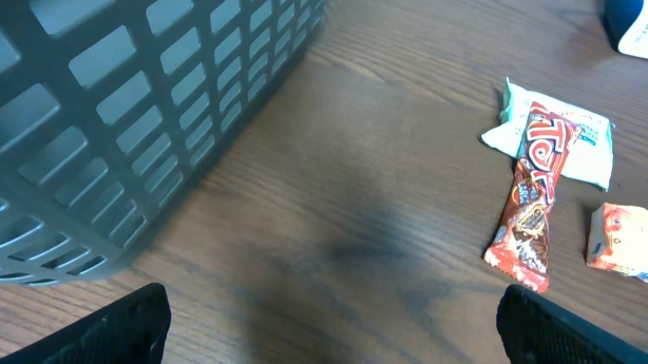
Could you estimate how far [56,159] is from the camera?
13.4 centimetres

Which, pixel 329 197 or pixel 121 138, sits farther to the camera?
pixel 329 197

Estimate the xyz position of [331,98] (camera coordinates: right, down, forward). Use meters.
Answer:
(0.008, -0.084, 0.347)

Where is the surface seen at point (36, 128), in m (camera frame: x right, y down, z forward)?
(-0.098, -0.018, 0.118)

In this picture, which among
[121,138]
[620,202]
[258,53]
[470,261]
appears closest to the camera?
[121,138]

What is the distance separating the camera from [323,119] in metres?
0.33

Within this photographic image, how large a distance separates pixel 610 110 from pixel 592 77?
0.172 feet

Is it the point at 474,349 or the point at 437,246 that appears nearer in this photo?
the point at 474,349

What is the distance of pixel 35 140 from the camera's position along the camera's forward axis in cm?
12.0

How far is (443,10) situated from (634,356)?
0.48 meters

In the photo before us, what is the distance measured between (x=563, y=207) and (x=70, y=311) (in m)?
0.41

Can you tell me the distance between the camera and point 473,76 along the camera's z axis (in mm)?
387

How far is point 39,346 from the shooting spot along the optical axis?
0.06 metres

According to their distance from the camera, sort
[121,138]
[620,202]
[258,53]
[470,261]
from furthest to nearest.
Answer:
1. [620,202]
2. [470,261]
3. [258,53]
4. [121,138]

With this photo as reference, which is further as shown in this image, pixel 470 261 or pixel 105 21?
pixel 470 261

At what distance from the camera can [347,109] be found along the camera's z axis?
0.34m

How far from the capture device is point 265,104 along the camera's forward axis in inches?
13.08

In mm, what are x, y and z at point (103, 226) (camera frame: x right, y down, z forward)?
(-118, 24, 185)

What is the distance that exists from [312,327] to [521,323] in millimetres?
184

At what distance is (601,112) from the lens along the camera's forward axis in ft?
1.26

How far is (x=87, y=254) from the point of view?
191mm

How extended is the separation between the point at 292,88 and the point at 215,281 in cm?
19.9

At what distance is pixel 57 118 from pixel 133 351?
90mm
